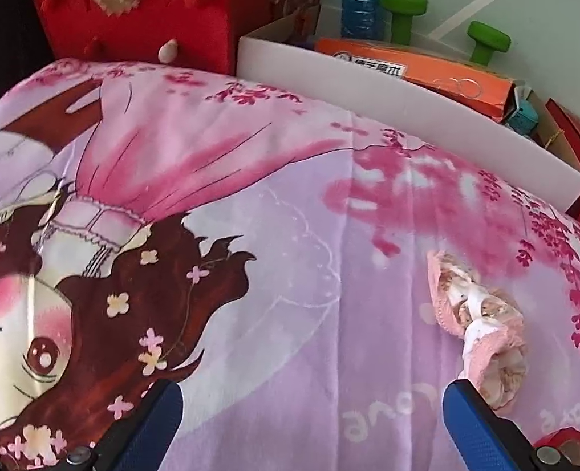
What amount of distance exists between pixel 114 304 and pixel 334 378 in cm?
11.0

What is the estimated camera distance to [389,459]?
12.4cm

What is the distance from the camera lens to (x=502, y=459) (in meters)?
0.059

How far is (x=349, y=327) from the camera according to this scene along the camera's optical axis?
16.5 cm

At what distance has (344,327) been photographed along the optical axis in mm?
164

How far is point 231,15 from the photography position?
29.3 centimetres

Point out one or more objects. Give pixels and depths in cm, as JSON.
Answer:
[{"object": "cloth", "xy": [480, 328], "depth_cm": 13.7}]

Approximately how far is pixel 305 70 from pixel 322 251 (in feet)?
0.741

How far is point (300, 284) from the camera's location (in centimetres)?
17.7

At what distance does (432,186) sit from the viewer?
255 millimetres

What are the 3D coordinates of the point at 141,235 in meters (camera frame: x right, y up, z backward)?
(-0.082, 0.002, -0.183)

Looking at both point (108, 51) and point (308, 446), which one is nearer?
point (308, 446)

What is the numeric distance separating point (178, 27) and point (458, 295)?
36.4cm

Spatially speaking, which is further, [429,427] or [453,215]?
[453,215]

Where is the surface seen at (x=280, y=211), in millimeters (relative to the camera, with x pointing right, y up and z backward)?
(-6, 15, -210)

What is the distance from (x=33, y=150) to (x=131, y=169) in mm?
91

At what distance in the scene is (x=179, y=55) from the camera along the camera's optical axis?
13.78 inches

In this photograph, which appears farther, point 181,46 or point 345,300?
point 181,46
